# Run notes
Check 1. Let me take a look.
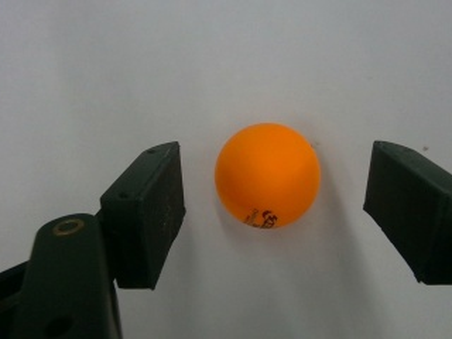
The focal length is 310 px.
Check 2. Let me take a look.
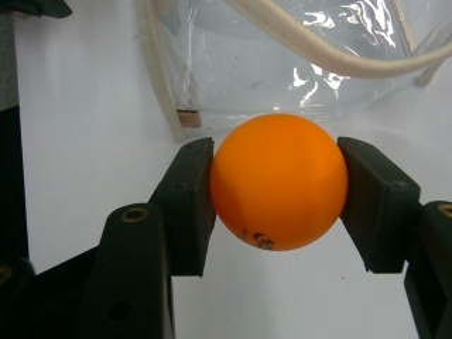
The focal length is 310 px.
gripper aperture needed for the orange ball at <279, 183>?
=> ~4.2 cm.
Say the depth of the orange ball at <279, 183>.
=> ~8.7 cm.
